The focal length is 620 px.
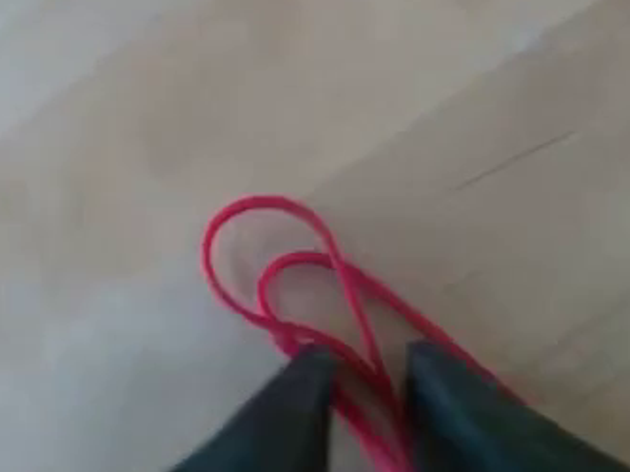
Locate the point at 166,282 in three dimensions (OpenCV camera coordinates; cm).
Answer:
(-2.7, 0.9, 11.2)

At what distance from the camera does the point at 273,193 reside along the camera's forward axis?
0.110 metres

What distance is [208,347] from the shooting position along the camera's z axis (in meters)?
0.109

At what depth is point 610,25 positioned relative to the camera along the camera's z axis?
0.345 ft

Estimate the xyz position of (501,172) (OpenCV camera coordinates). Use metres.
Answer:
(0.032, -0.011, 0.105)

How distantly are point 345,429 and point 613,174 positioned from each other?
6.2cm

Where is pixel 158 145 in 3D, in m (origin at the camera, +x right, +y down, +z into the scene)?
(-0.029, -0.016, 0.114)

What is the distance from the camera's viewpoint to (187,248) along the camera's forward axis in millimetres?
112

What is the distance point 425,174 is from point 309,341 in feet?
0.115

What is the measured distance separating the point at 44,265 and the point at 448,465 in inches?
3.17

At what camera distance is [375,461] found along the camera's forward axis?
0.103 m

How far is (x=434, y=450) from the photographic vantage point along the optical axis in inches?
3.37

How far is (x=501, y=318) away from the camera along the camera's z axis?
0.103 metres

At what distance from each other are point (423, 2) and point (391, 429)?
7.4cm

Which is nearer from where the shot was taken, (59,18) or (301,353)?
(301,353)

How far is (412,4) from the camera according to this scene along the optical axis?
0.110 meters

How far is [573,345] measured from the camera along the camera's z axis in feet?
0.331

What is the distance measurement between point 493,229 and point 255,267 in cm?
4.2

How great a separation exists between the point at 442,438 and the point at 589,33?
7.2cm
